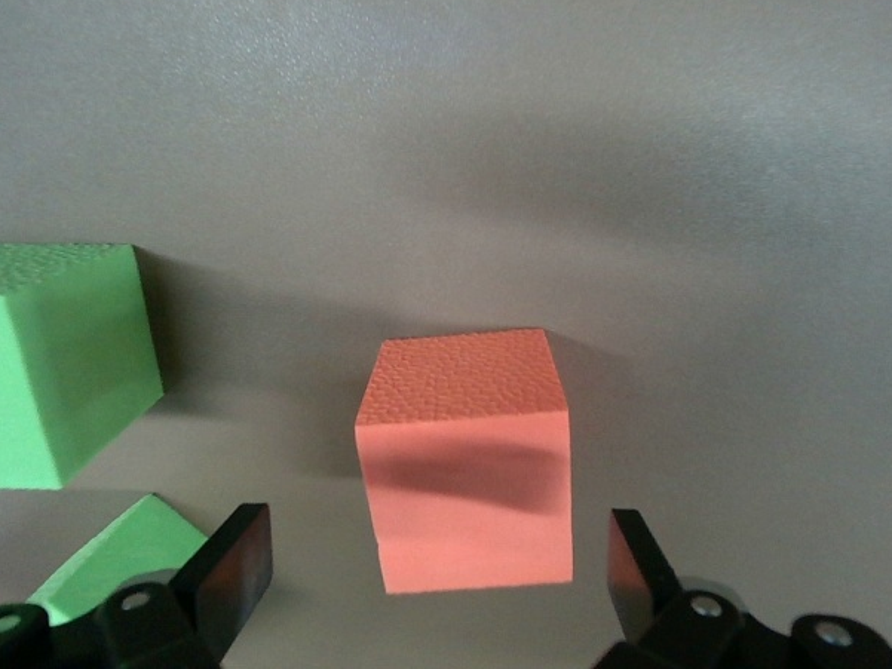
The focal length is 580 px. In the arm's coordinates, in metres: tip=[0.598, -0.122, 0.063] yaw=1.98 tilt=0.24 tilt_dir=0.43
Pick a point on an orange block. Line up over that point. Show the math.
Orange block: at (465, 462)
Where the gripper would land: (441, 519)
Error right in the image: about 0.008 m
Error up in the image: about 0.021 m
Image right, in the arm's axes = (cos(yaw), sin(yaw)) = (cos(1.98), sin(1.98)) = (-0.398, 0.917)
Image up, in the arm's axes = (-sin(yaw), cos(yaw)) = (-0.917, -0.398)
Move = error right * image right + error up * image up = 0.008 * (-0.398, 0.917) + 0.021 * (-0.917, -0.398) = (-0.022, -0.001) m
New position = tip + move = (0.598, -0.122) + (-0.022, -0.001) = (0.576, -0.123) m
Distance to move = sqrt((-0.022)^2 + (-0.001)^2) = 0.022 m
Lined up to begin with (within 0.02 m)? 0.022 >= 0.02, so no
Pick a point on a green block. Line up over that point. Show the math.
Green block: at (66, 358)
Where the gripper would land: (441, 519)
Error right in the image: about -0.109 m
Error up in the image: about 0.050 m
Image right, in the arm's axes = (cos(yaw), sin(yaw)) = (cos(1.98), sin(1.98)) = (-0.398, 0.917)
Image up, in the arm's axes = (-sin(yaw), cos(yaw)) = (-0.917, -0.398)
Move = error right * image right + error up * image up = -0.109 * (-0.398, 0.917) + 0.050 * (-0.917, -0.398) = (-0.002, -0.120) m
New position = tip + move = (0.598, -0.122) + (-0.002, -0.120) = (0.596, -0.242) m
Distance to move = sqrt((-0.002)^2 + (-0.120)^2) = 0.120 m
Lined up to begin with (within 0.02 m)? 0.120 >= 0.02, so no
